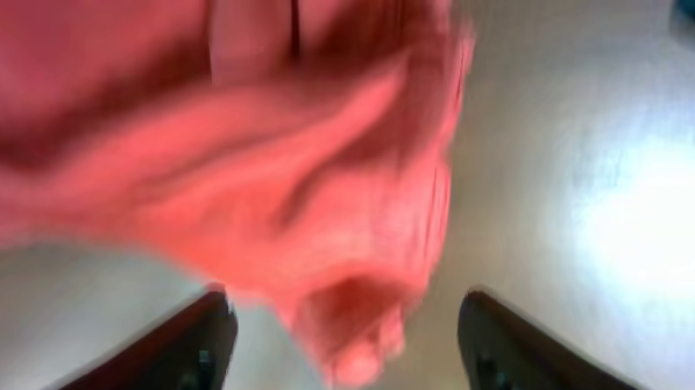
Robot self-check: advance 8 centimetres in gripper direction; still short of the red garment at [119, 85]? yep
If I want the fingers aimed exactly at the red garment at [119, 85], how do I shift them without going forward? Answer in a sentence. Shift it 13.0 centimetres to the left and 4.6 centimetres up.
